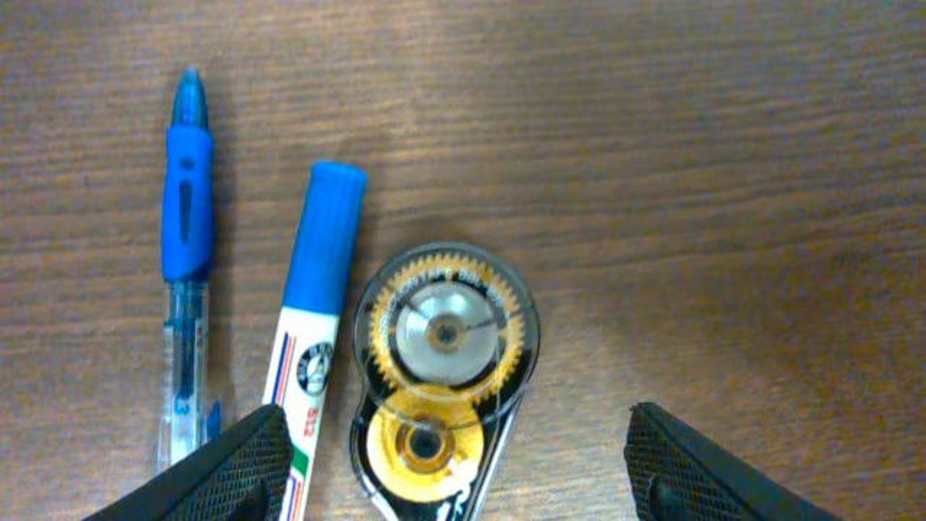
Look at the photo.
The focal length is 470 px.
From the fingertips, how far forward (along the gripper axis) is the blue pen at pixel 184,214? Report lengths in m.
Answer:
Approximately 0.042 metres
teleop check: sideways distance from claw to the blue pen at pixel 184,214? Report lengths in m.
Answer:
0.071 metres left
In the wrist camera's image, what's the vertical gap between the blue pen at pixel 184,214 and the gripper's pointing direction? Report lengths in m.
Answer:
0.030 metres up
